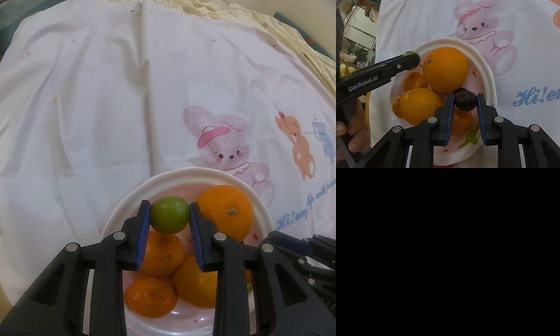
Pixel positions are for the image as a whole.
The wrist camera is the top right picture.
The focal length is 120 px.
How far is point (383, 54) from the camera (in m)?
0.27
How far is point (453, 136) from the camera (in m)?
0.15
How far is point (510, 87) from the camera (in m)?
0.13
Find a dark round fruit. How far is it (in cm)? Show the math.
Location: (465, 100)
Edges: (462, 111), (468, 91)
Apparent span = √((468 - 462)² + (111 - 91)²) = 21 px
Actual span ≈ 2.1 cm
Distance = focal length · actual span / apparent span = 120 · 2.1 / 21 = 12.0 cm
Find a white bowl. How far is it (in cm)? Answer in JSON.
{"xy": [486, 66], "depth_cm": 14.2}
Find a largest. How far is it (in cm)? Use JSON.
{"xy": [445, 69], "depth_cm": 13.9}
